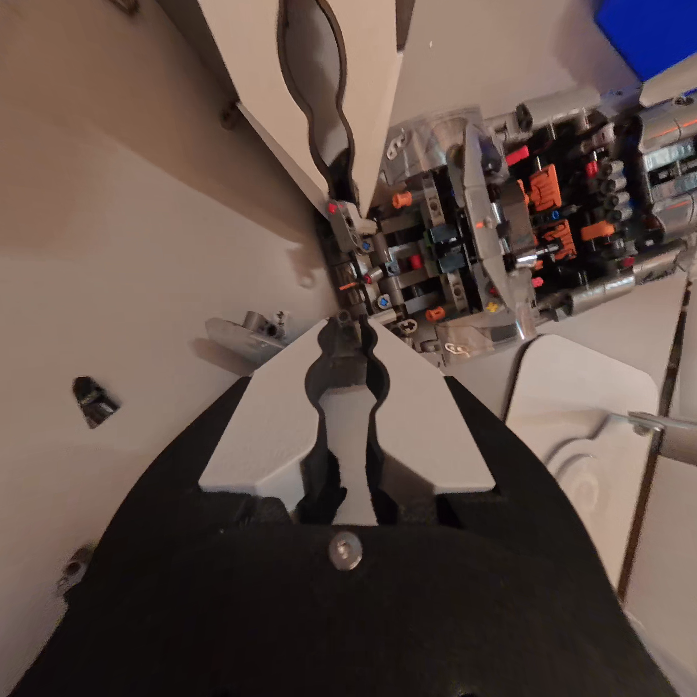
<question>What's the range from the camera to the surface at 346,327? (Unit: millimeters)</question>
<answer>Maybe 163 millimeters.</answer>
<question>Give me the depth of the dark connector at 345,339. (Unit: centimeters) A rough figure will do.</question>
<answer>The depth is 16 centimeters.</answer>
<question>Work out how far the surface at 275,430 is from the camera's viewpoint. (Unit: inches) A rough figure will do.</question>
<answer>That's 3 inches.</answer>
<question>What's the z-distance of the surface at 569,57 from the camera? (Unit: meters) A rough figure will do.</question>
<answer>Looks like 0.22 meters.</answer>
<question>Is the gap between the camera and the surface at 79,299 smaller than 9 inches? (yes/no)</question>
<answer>yes</answer>
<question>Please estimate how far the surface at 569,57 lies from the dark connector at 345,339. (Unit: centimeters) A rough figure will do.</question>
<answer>Somewhere around 28 centimeters.</answer>
